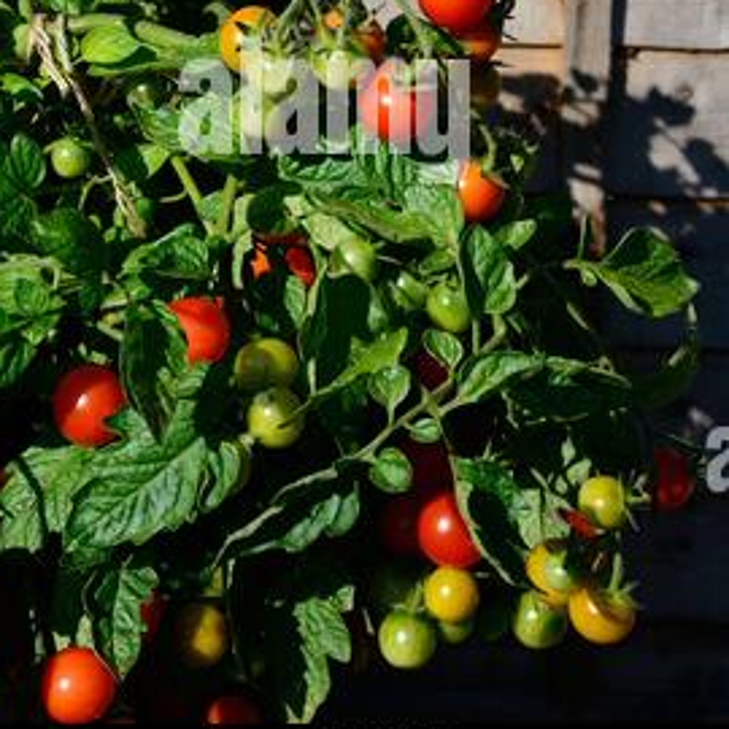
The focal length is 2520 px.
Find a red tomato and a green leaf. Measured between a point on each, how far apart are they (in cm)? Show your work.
Red tomato: at (395, 106), depth ≈ 105.9 cm
Green leaf: at (155, 476), depth ≈ 104.0 cm
Gap across the image ≈ 18.2 cm
Depth gap = 105.9 − 104.0 = 1.9 cm
Straight-line distance = √(gap across the image² + depth gap²) = √(18.2² + 1.9²) = 18.3 cm
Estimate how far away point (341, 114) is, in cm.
108.2
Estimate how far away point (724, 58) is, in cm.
156.2
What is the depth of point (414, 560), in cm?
116.5
